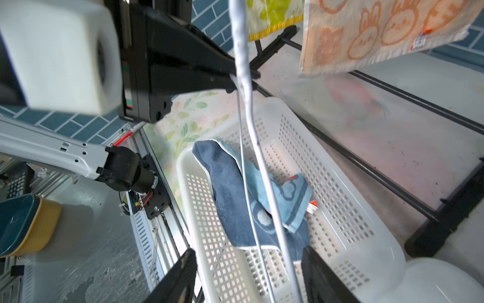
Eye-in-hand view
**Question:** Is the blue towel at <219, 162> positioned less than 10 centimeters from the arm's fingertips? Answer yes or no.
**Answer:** No.

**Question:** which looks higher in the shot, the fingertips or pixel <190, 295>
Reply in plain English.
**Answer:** The fingertips are higher in the shot.

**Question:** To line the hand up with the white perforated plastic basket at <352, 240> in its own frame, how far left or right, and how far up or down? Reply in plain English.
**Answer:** In the gripper frame, pointing the fingers straight at the white perforated plastic basket at <352, 240> calls for a shift of 18.2 centimeters right and 16.0 centimeters down.

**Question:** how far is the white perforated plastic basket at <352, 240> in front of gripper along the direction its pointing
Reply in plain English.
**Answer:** To be level with the white perforated plastic basket at <352, 240>, the gripper must still advance 13.9 centimeters.

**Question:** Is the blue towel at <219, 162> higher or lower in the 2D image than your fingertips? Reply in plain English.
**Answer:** The blue towel at <219, 162> is higher in the 2D image.

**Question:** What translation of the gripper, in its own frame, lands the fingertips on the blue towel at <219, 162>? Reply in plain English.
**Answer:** In the end effector's own frame, reaching the blue towel at <219, 162> takes a move of 5.4 centimeters left, 7.8 centimeters down and 24.6 centimeters forward.

